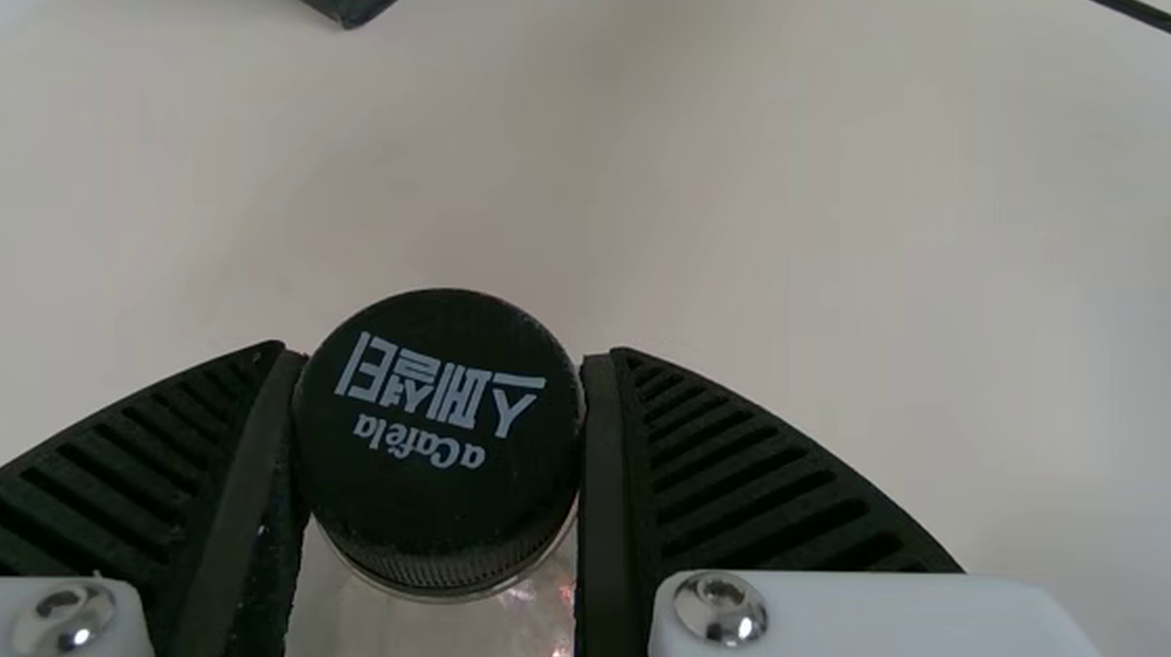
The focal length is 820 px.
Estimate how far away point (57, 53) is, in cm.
40.8
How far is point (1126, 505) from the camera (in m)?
0.303
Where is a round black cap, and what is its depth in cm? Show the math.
Location: (441, 399)
Opposite edges: (438, 290), (438, 595)
Size in pixels = 595 - 290 = 305 px
True size ≈ 4.2 cm
Distance = focal length · true size / size in pixels = 820 · 4.2 / 305 = 11.3 cm
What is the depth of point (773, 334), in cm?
33.7
